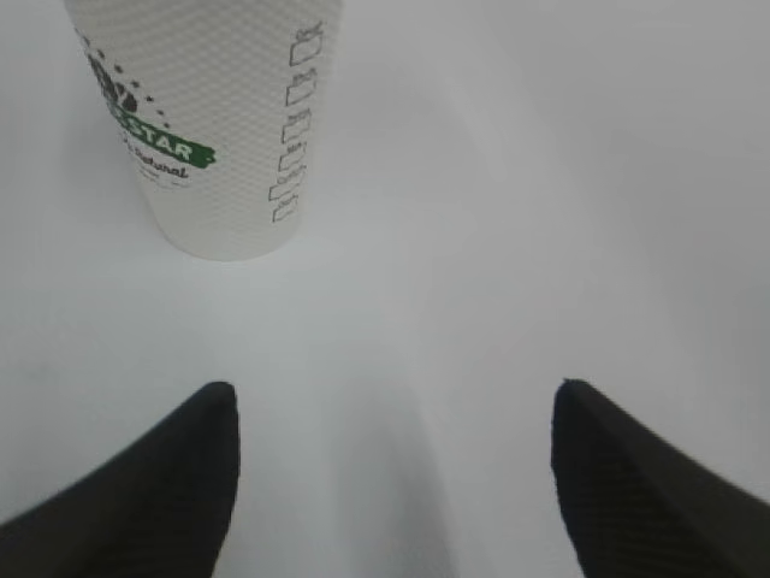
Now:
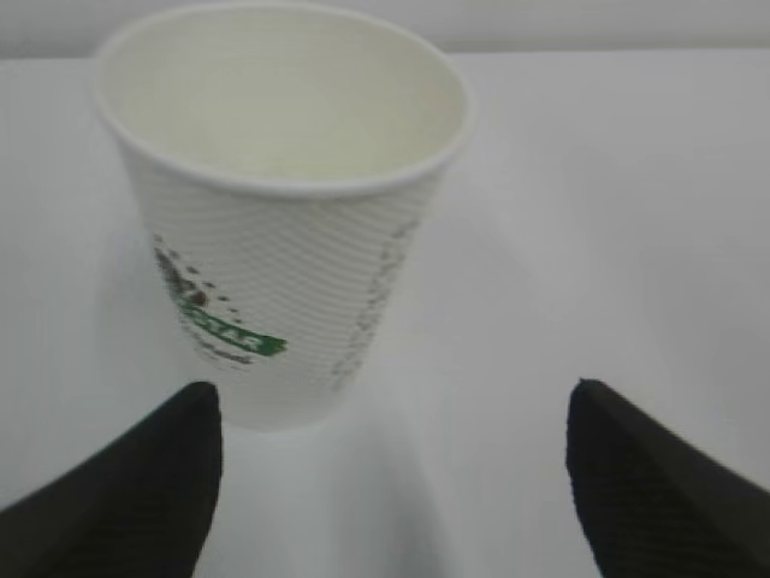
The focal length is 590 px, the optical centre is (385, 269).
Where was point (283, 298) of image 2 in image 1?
[202, 97]
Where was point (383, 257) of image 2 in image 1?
[292, 62]
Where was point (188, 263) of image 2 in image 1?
[113, 61]
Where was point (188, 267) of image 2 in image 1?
[115, 67]
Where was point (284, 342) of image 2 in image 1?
[212, 151]
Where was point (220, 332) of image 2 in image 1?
[155, 142]
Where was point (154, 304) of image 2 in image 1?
[112, 150]
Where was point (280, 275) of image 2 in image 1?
[195, 70]
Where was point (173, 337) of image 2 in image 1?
[130, 179]
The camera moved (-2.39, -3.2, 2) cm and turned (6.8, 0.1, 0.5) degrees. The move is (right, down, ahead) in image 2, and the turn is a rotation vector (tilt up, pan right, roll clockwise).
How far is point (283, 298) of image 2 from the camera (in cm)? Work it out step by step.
In image 1: (202, 97)
Lens distortion: small
Corrected for the turn = (202, 97) rotated by (-6.8, -0.1, -0.5) degrees = (205, 172)
Parallax in y = 172 − 298 = -126 px
Pixels from centre = 172 − 269 = -97 px
Depth = (focal length × move down − pixels from centre × move ahead) / parallax = (590 × (-3.2) − (-97) × 2) / (-126) = (-1888 − (-194)) / (-126) = -1694 / (-126) = 13.4 cm
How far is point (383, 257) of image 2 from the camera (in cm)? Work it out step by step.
In image 1: (292, 62)
Lens distortion: small
Corrected for the turn = (292, 62) rotated by (-6.8, -0.1, -0.5) degrees = (293, 139)
Parallax in y = 139 − 257 = -118 px
Pixels from centre = 139 − 269 = -130 px
Depth = (focal length × move down − pixels from centre × move ahead) / parallax = (590 × (-3.2) − (-130) × 2) / (-118) = (-1888 − (-260)) / (-118) = -1628 / (-118) = 13.8 cm
